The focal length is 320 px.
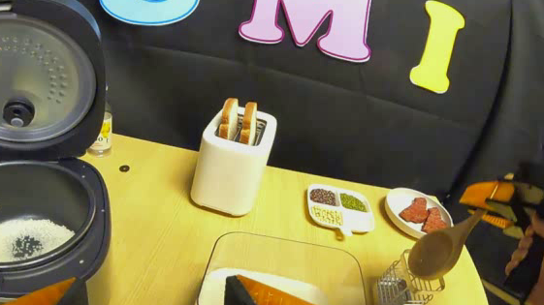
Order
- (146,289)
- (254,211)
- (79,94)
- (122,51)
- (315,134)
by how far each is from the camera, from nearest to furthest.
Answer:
1. (79,94)
2. (146,289)
3. (254,211)
4. (122,51)
5. (315,134)

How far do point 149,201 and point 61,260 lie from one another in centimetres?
34.7

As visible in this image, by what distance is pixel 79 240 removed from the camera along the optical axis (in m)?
0.249

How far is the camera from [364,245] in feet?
2.018

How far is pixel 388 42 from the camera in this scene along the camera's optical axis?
2.587 ft

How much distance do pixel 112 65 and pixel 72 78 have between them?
0.519 m

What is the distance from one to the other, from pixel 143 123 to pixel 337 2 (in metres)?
0.674

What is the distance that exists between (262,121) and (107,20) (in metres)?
0.527

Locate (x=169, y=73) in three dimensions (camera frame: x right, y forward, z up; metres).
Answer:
(-0.266, 0.771, 0.244)

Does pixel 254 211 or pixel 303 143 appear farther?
pixel 303 143

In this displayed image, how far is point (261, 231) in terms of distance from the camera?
58.2 cm

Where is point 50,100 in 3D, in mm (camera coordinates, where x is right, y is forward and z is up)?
(-265, 302, 74)

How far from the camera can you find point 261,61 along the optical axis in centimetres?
78.8

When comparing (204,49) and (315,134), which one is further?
(315,134)

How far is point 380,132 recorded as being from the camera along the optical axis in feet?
2.982

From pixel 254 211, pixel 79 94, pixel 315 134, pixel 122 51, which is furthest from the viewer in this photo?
pixel 315 134

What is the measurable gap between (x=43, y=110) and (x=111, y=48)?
51.1 centimetres

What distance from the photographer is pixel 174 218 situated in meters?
0.548

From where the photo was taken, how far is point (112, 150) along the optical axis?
698 millimetres

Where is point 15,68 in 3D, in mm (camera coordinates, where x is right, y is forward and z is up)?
(-283, 249, 112)

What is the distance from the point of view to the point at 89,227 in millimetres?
269

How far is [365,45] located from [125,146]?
727mm
